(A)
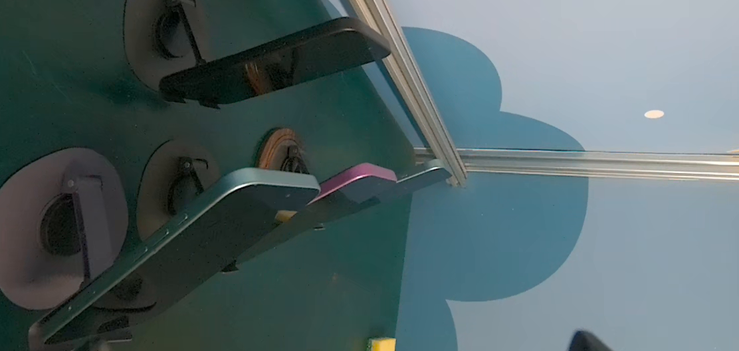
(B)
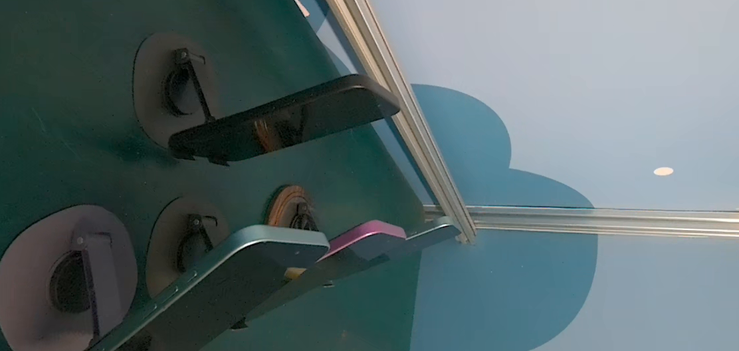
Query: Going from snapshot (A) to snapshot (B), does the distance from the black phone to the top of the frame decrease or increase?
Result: increase
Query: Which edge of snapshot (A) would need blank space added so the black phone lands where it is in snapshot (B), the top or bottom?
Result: top
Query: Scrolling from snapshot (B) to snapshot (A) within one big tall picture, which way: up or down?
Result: down
